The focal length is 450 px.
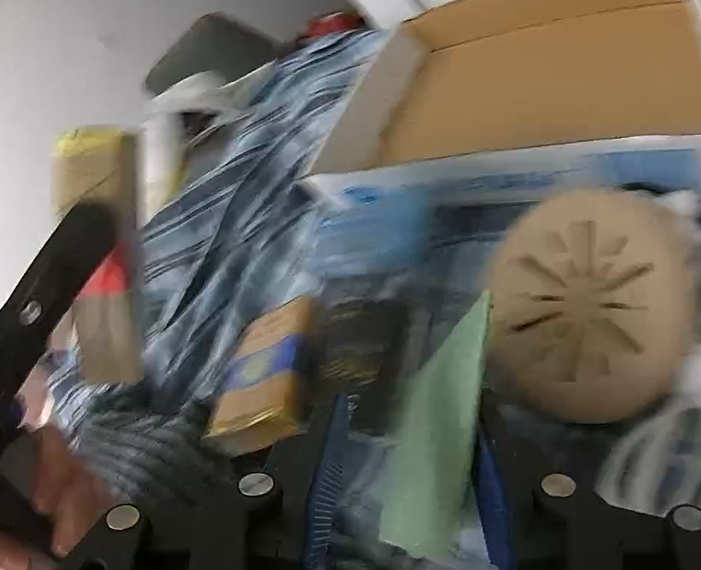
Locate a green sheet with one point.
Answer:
(438, 441)

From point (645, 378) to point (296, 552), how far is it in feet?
0.347

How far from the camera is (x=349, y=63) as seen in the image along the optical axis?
43.3 centimetres

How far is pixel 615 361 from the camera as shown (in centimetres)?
11.6

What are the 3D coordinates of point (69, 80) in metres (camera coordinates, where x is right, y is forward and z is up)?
(-1.574, 1.920, 1.096)

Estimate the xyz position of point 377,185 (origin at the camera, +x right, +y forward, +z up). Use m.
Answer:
(0.014, 0.236, 0.053)

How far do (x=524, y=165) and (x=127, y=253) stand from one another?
0.510ft

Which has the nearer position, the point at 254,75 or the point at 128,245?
the point at 128,245

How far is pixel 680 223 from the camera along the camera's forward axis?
116 mm

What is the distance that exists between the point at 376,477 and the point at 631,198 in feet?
0.486

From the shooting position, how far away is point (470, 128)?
25.9 cm

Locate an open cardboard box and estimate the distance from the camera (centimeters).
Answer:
[555,90], 22.8 centimeters

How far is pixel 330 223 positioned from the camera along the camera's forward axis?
252 mm

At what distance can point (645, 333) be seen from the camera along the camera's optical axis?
0.110 m

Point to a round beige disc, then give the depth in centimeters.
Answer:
(591, 309), 12.6 centimeters

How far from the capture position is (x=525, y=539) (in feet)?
0.200

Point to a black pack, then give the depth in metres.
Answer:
(361,353), 0.194 metres

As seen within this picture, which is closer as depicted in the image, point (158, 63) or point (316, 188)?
point (316, 188)

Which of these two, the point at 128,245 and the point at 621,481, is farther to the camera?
the point at 128,245

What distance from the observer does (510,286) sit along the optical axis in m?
0.154

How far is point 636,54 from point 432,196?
155mm
